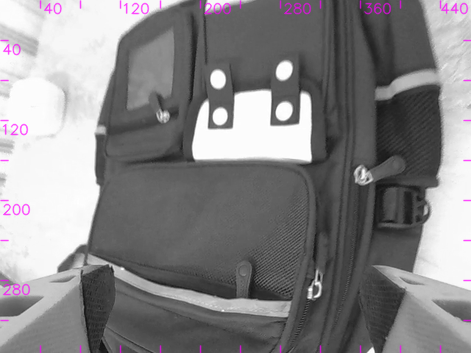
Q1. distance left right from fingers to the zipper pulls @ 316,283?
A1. Right by 5.0 centimetres

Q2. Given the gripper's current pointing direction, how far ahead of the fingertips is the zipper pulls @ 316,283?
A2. Approximately 6.3 centimetres

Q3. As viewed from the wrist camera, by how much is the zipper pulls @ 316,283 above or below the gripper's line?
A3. Down by 7.0 centimetres

